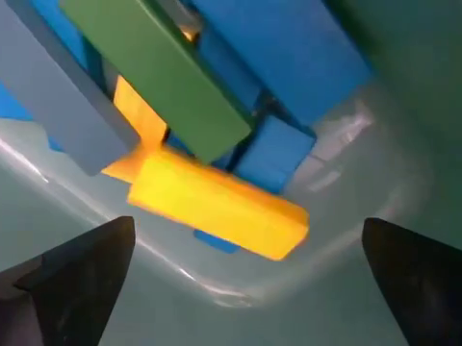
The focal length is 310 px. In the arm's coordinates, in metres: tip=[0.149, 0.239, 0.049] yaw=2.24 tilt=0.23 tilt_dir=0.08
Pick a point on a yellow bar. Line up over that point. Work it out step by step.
Yellow bar: at (218, 203)
Spot straight below the gripper: (252, 191)
Error right in the picture ≈ -0.013 m
Error up in the picture ≈ -0.004 m
Picture right, in the arm's axes = (cos(yaw), sin(yaw)) = (cos(2.24), sin(2.24)) = (-0.620, 0.784)
Picture up, in the arm's axes = (-sin(yaw), cos(yaw)) = (-0.784, -0.620)
Move = error right × picture right + error up × picture up = -0.013 × (-0.620, 0.784) + (-0.004) × (-0.784, -0.620) = (0.011, -0.008) m
Goal = tip + move = (0.149, 0.239) + (0.011, -0.008) = (0.160, 0.231) m
Length of the move = √(0.011² + (-0.008)²) = 0.014 m
Lined up before the move (within 0.02 m)? 0.014 < 0.02, so yes
